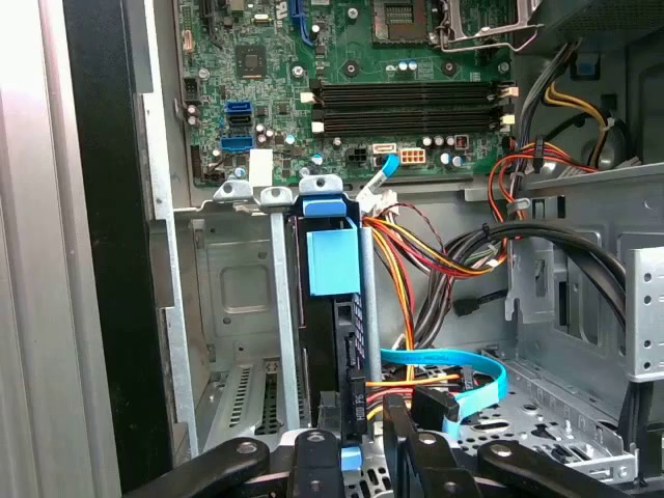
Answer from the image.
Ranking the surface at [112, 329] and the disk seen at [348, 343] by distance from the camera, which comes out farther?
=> The disk seen at [348, 343].
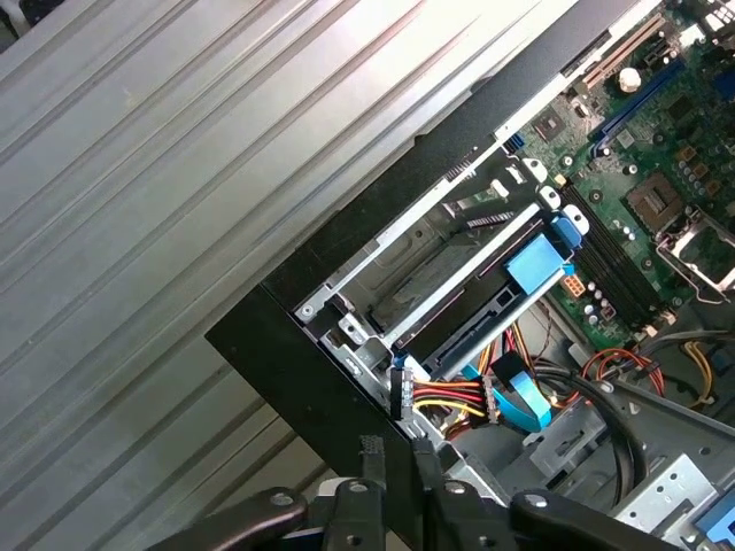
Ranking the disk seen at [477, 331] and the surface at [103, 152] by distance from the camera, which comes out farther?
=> The surface at [103, 152].
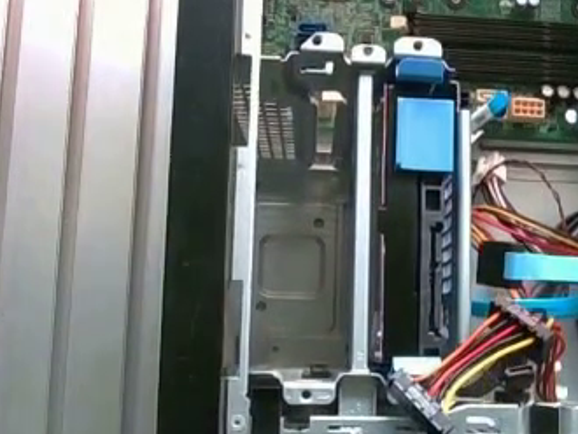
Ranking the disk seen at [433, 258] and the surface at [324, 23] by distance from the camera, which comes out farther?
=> The surface at [324, 23].
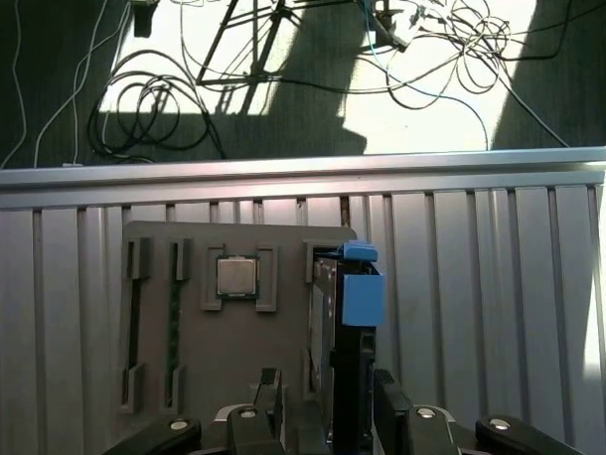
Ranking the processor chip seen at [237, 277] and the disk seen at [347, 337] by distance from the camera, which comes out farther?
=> The processor chip.
